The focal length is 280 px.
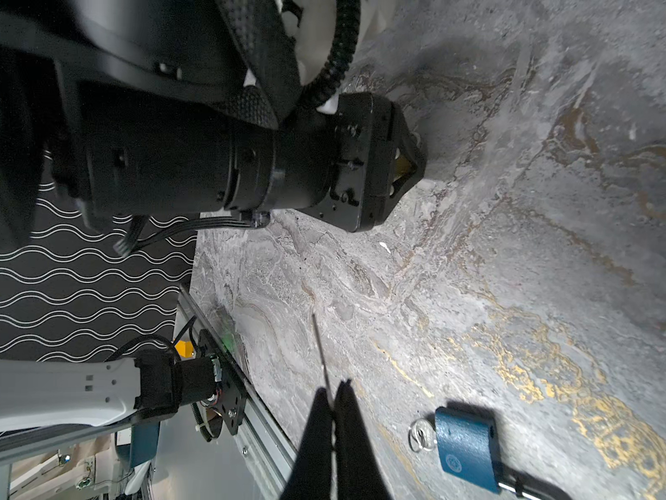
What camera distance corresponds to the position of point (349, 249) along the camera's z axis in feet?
0.920

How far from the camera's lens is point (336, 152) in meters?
0.150

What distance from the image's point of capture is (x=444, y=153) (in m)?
0.210

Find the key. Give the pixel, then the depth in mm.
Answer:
(321, 350), 303 mm

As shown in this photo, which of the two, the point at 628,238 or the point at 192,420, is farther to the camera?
the point at 192,420

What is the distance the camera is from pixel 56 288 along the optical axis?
1.810ft

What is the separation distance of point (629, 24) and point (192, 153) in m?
0.221

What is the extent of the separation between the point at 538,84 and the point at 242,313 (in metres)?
0.432

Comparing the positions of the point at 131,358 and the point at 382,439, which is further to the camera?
the point at 131,358

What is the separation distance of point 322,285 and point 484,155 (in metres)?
0.192

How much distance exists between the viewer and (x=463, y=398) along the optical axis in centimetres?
19.3

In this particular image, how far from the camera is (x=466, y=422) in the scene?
179mm

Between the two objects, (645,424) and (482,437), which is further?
(482,437)

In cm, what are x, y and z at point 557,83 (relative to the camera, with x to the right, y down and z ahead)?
(13.2, -9.2, 16.1)

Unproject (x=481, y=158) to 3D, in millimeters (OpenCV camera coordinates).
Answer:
(102, -59, 190)

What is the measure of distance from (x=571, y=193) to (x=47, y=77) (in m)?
0.230

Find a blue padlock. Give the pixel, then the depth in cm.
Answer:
(465, 446), 17.7 cm

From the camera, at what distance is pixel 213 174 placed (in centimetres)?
11.1

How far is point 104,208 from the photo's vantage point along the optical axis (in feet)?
0.318
